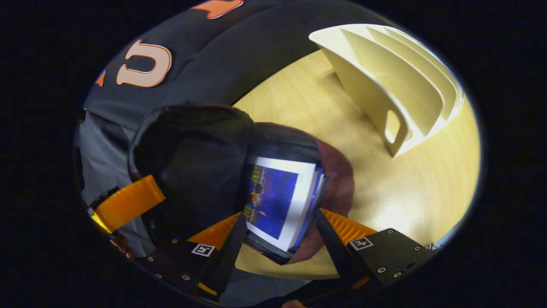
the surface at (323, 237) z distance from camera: 4.3 in
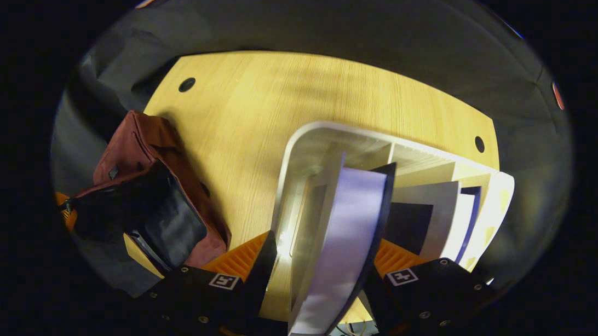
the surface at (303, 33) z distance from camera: 10.2 in
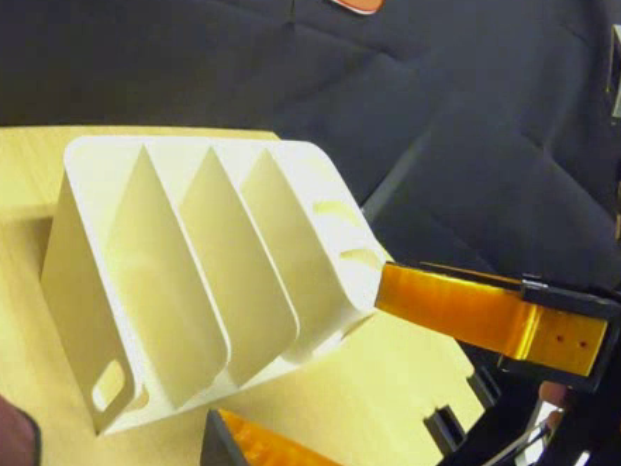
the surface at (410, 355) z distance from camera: 29.3 in
